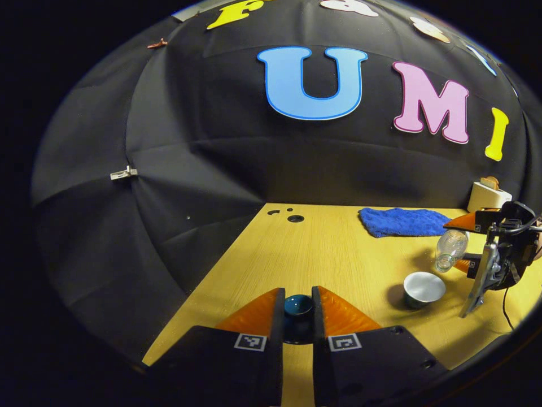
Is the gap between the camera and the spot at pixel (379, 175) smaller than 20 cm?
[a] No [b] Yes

[a] No

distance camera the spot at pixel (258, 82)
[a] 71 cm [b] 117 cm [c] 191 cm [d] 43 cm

[d] 43 cm

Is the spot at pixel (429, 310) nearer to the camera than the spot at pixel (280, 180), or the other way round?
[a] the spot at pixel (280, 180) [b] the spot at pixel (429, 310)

[b] the spot at pixel (429, 310)

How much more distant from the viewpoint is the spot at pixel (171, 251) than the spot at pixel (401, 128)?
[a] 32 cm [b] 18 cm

[b] 18 cm

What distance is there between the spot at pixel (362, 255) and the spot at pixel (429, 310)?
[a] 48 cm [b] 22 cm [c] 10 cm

[b] 22 cm

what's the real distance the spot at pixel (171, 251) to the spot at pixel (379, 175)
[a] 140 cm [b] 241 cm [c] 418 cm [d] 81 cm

[d] 81 cm

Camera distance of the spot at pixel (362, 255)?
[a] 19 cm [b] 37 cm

[b] 37 cm

